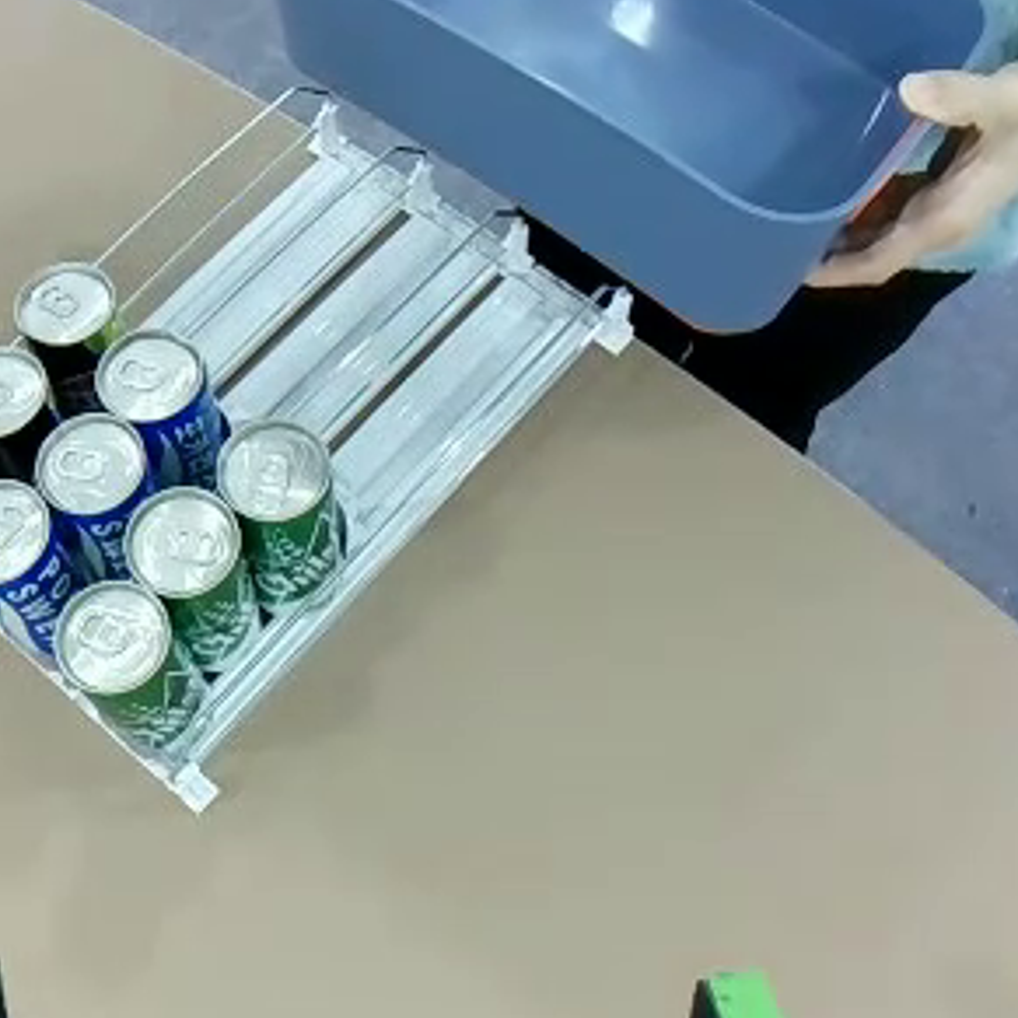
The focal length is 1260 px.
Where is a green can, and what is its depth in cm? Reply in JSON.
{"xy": [183, 543], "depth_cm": 55.3}
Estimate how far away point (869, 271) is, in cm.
46.6
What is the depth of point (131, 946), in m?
0.638
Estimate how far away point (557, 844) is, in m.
0.639
